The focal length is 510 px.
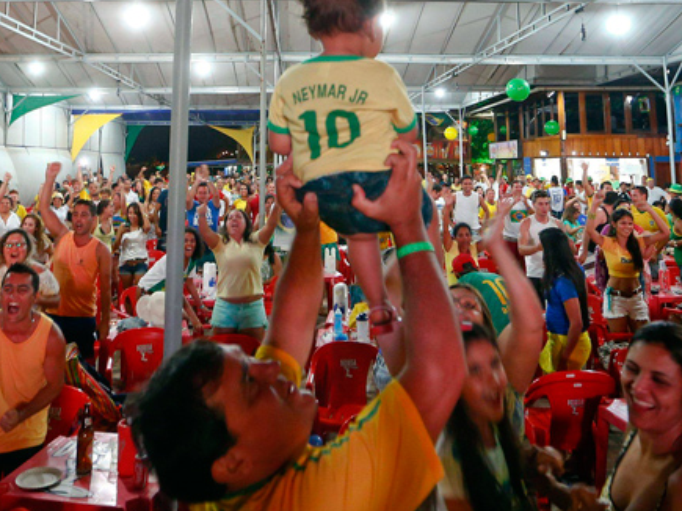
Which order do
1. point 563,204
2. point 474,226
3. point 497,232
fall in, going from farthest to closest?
1. point 563,204
2. point 474,226
3. point 497,232

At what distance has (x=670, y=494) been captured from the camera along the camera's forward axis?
127 centimetres

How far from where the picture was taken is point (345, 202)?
115cm

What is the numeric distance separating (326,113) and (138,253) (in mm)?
5755

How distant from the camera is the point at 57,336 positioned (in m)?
2.71

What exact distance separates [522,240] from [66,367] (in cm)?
300

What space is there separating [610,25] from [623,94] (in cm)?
1180

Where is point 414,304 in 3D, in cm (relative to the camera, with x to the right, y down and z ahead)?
(12, 8, 82)

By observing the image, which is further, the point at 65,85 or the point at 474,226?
the point at 65,85

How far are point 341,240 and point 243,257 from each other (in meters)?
5.68

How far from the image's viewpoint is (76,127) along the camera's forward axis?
18042mm

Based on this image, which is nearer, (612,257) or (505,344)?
(505,344)

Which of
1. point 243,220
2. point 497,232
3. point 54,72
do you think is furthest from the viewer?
point 54,72

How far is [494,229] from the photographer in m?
1.58

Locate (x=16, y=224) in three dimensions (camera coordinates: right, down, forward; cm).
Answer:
(-414, -39, 647)

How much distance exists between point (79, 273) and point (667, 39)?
16.9 meters

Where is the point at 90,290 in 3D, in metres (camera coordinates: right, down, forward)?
(-1.94, 0.27, 3.95)

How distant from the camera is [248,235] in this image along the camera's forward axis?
14.0 ft

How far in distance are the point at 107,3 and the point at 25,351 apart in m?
11.0

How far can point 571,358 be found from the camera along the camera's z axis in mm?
3653

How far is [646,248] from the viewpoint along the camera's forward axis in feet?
18.7

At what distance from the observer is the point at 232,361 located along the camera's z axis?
872 millimetres
